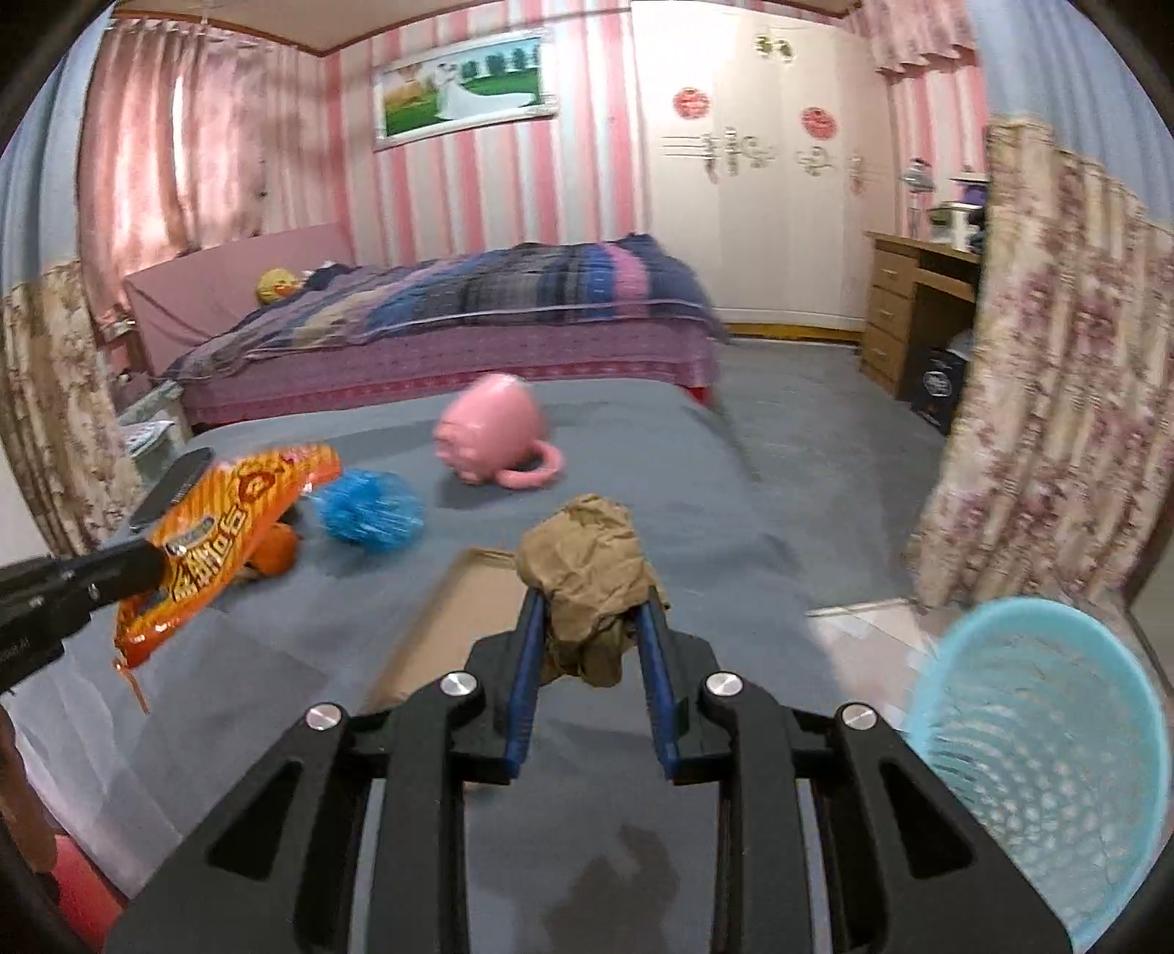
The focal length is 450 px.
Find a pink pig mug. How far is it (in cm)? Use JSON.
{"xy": [495, 425], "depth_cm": 34.0}
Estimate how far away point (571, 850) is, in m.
0.14
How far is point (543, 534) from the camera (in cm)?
12.4
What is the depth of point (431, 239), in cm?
275.2
